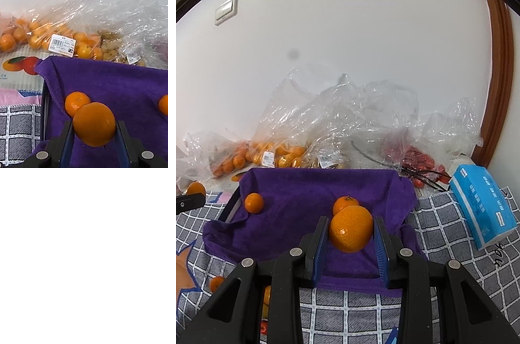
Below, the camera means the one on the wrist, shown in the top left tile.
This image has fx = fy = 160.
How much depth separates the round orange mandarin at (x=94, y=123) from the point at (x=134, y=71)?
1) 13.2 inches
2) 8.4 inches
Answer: 2) 8.4 inches
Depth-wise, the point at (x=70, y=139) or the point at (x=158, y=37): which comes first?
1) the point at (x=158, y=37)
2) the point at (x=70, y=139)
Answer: 2) the point at (x=70, y=139)
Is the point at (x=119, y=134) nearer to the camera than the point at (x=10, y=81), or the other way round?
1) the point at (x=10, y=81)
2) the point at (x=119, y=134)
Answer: 2) the point at (x=119, y=134)
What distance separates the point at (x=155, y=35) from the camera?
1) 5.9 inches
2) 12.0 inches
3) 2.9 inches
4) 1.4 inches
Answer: 2) 12.0 inches
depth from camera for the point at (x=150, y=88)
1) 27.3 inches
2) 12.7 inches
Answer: 2) 12.7 inches
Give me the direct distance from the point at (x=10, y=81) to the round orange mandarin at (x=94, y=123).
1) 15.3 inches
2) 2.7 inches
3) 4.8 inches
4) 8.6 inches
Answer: 4) 8.6 inches
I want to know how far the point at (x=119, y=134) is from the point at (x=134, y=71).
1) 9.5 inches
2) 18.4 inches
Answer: 1) 9.5 inches
